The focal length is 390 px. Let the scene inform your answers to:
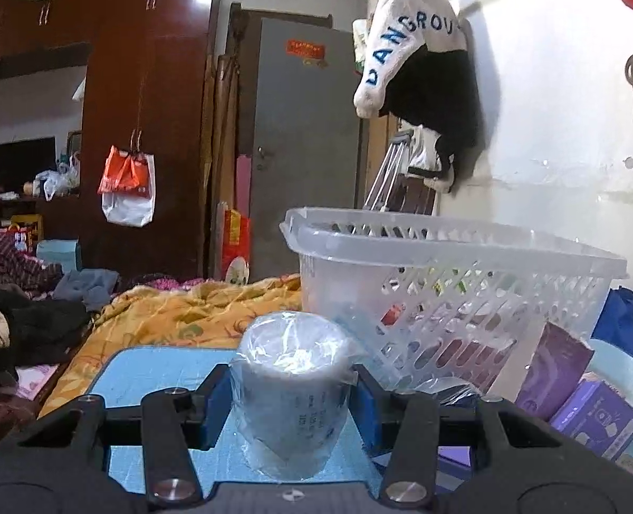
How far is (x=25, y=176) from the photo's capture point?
2.209 m

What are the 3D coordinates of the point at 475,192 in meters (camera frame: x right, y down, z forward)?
(0.593, -0.248, 1.381)

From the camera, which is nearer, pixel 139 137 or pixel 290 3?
pixel 139 137

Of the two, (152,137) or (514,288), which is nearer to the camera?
(514,288)

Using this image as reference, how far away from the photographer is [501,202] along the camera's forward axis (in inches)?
48.06

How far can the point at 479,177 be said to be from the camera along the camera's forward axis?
1346 millimetres

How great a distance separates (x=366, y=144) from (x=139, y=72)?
5.381ft

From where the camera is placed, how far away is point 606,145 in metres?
0.758

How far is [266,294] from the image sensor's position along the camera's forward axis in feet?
4.075

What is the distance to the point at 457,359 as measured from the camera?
253mm

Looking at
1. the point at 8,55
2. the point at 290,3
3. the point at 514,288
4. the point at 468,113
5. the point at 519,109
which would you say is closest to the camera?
the point at 514,288

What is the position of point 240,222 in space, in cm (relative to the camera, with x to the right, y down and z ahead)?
(-49.8, -23.3, 257.6)

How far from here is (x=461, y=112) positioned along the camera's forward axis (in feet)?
4.324

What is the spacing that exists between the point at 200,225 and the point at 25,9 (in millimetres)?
2092

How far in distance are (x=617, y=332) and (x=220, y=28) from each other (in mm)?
2971

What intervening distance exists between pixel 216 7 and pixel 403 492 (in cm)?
291.6

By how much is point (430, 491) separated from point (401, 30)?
1.380 meters

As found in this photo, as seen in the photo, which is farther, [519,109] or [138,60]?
[138,60]

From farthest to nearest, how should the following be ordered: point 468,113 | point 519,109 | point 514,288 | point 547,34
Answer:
1. point 468,113
2. point 519,109
3. point 547,34
4. point 514,288

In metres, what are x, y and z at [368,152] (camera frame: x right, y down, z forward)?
(0.383, -0.767, 2.799)

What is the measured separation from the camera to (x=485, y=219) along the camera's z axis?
131.3 cm

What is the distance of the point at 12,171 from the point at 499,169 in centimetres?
298.0

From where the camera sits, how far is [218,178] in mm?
2583
